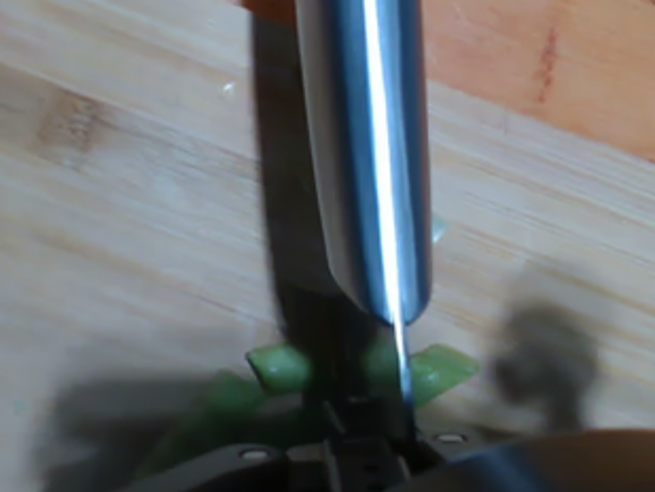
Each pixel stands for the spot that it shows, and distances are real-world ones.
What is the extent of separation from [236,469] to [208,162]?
12.6cm

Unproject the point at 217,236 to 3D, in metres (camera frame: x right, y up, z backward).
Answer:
(-0.028, 0.002, -0.245)

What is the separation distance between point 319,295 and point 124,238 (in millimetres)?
52

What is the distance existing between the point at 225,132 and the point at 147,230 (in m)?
0.032

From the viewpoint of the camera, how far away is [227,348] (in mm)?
245

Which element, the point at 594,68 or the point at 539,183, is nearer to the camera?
the point at 539,183

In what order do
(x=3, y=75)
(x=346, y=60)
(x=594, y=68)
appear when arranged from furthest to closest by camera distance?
1. (x=594, y=68)
2. (x=3, y=75)
3. (x=346, y=60)

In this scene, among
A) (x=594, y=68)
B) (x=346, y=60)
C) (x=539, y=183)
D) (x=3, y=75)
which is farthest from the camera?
(x=594, y=68)

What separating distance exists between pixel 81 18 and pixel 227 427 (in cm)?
11.1

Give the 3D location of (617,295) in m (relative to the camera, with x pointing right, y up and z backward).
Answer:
(0.074, -0.012, -0.260)

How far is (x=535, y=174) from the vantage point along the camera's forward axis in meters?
0.257

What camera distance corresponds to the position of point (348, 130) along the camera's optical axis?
0.178 meters

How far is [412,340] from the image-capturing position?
25.0 cm

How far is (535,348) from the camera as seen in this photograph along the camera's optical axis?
0.842 feet

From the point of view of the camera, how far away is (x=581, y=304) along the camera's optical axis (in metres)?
0.258

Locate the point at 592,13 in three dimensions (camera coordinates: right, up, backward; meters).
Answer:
(0.073, 0.065, -0.278)

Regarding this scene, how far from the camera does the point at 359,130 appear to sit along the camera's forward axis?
0.583ft

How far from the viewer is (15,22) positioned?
9.33 inches

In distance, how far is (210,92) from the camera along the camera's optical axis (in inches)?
9.63

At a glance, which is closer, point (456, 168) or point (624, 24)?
point (456, 168)

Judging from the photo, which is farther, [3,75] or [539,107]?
[539,107]

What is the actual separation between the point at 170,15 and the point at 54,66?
0.108 ft

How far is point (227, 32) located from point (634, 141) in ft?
0.389
